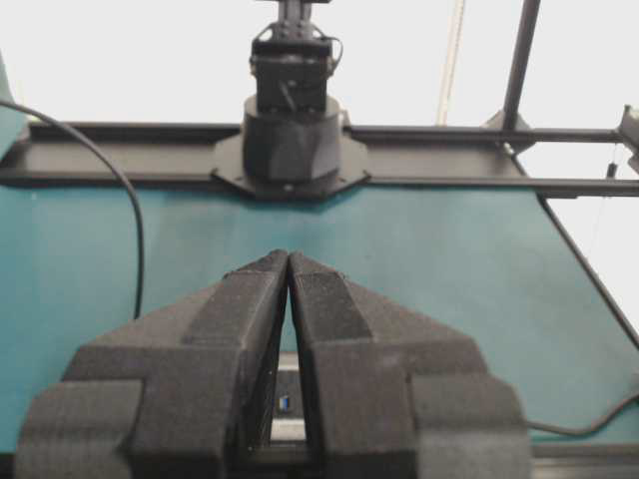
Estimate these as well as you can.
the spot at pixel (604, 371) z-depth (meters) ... 0.515
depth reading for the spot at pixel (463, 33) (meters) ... 1.027
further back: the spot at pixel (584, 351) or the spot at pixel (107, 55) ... spot at pixel (107, 55)
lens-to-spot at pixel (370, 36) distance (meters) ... 1.043
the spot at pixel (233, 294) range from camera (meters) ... 0.090
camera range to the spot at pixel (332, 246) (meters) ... 0.663
